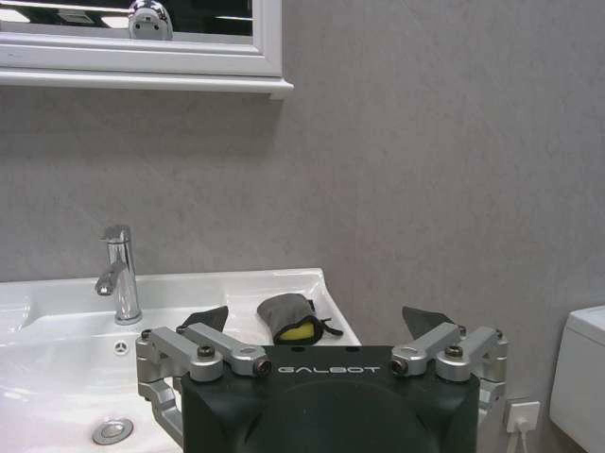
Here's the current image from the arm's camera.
Could you estimate how far point (250, 168) is from the camera (millimeters)? Just the number.
780
Does the gap between the lens and point (336, 32) exceed 400 millimeters?
yes
Range to point (310, 155) (millimeters)? Just the number.
794
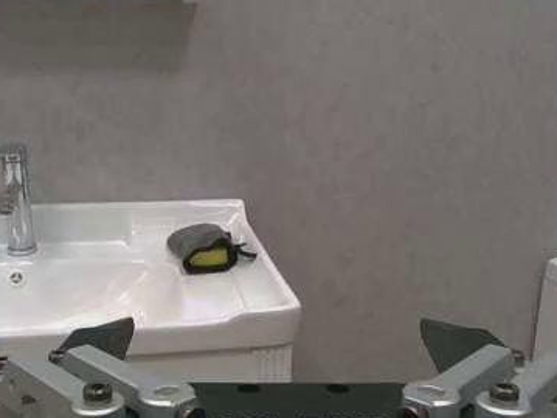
Could you estimate how far point (520, 250) is from the camera (millimeters)? Just the number.
1355
Does the gap between the lens and point (514, 308) exceed 2000 millimeters?
no
Range to point (287, 17) (millimeters)? Just the number.
1130
